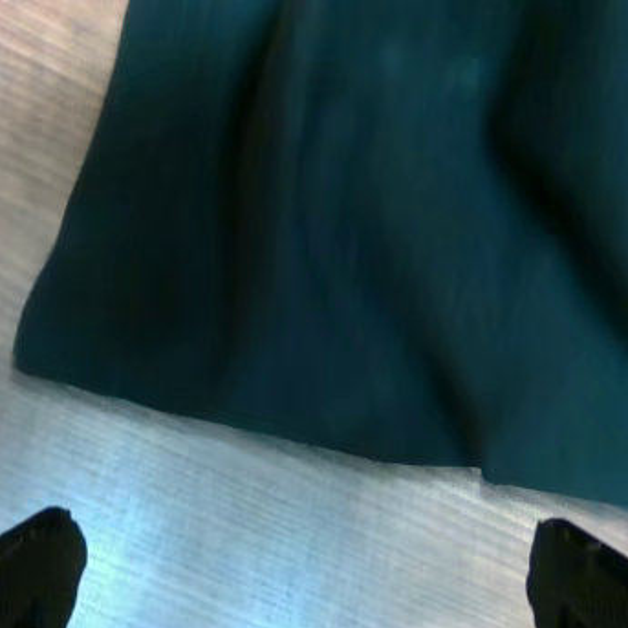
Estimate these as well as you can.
The approach-axis offset between the TCP and the black fabric at <478, 231> is 6.3 cm.
Lining my fingers up with the black fabric at <478, 231> takes a sideways move of 4.0 cm right.
